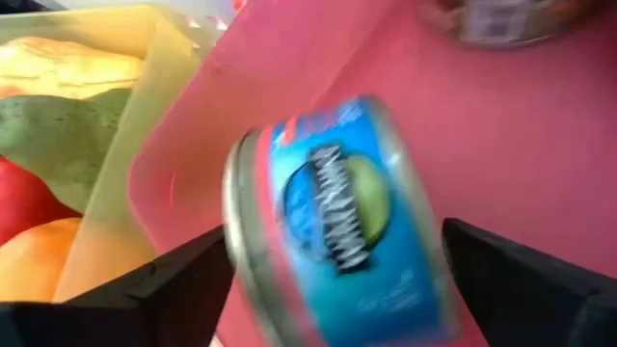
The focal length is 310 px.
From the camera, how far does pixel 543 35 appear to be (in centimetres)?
13.6

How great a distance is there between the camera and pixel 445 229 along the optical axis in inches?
4.17

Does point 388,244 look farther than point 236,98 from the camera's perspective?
No

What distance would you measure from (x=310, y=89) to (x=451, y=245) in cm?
11.1

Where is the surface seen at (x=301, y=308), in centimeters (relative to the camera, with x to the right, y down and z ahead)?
(-0.3, 3.5, 8.2)

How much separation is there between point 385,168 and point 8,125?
154 millimetres

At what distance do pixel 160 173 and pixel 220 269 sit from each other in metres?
0.069

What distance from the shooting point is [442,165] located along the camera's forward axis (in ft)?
0.454

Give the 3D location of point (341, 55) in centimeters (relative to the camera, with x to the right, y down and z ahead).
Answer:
(1.7, -6.7, 17.3)

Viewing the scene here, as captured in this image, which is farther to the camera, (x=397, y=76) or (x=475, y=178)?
(x=397, y=76)

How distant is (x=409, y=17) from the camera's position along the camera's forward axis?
0.165 m

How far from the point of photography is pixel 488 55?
0.145m

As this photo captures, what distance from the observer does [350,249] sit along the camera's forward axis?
0.079m

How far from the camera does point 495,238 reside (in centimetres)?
8.7

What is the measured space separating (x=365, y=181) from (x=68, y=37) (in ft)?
0.771

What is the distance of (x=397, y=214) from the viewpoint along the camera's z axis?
0.079 metres

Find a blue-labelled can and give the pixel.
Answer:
(337, 231)
